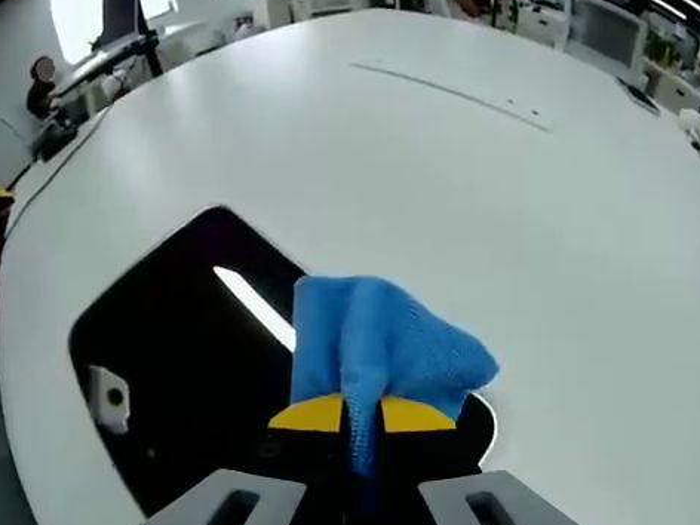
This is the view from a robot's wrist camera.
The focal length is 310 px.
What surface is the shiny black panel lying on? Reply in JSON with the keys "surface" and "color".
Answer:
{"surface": "table", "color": "white"}
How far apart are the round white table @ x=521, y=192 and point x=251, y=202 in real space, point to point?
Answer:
20.4 centimeters.
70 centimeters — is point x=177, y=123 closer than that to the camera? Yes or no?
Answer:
Yes.
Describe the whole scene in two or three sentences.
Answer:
A gripper with yellow-tipped jaws is holding a blue cloth over a shiny black panel that lies on a white table. The rest of the table is mostly clear. Beyond it is a bright room with office-like furniture, and a person is visible in the background at the upper left.
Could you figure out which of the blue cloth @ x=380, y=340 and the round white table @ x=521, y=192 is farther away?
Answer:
The round white table.
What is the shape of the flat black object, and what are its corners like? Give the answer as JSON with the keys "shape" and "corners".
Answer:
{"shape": "rectangular", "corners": "rounded"}
